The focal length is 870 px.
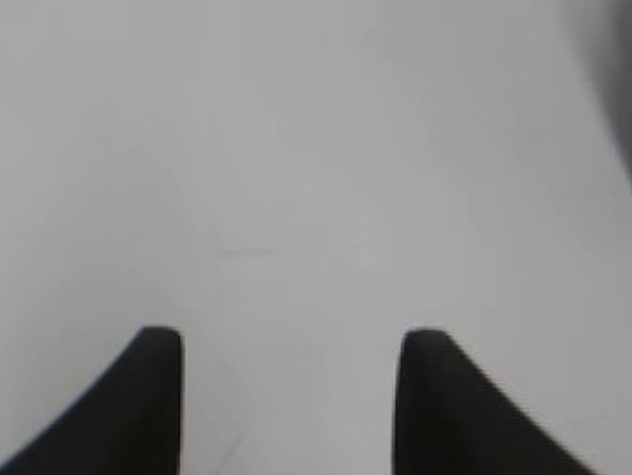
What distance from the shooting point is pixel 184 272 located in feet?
1.332

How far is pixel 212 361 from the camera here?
380mm

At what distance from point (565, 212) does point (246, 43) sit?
0.202 m

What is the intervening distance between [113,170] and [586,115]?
0.834ft

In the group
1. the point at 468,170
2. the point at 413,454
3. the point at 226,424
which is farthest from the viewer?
the point at 468,170

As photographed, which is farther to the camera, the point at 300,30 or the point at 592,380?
the point at 300,30

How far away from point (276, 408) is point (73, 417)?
0.283 m

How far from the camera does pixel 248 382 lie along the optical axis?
1.232 ft

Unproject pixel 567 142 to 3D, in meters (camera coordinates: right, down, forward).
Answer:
(0.132, -0.051, 0.462)

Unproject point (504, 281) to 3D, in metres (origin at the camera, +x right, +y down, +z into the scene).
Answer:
(0.086, 0.020, 0.410)

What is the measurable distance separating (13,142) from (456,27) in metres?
0.263

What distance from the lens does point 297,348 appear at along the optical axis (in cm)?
38.6

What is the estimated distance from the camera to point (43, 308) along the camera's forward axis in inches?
15.42

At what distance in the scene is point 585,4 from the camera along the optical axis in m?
0.530

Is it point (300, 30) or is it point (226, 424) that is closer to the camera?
point (226, 424)

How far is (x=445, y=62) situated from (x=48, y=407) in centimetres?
28.3

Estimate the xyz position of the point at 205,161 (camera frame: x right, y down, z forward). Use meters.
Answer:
(-0.057, -0.039, 0.445)

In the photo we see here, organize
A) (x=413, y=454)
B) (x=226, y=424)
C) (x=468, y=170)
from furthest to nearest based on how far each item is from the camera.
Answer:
(x=468, y=170)
(x=226, y=424)
(x=413, y=454)

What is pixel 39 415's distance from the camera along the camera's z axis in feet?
1.192

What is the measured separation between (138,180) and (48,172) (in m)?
0.047

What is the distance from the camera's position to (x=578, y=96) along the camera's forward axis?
1.584 feet

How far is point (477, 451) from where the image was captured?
8.9 centimetres
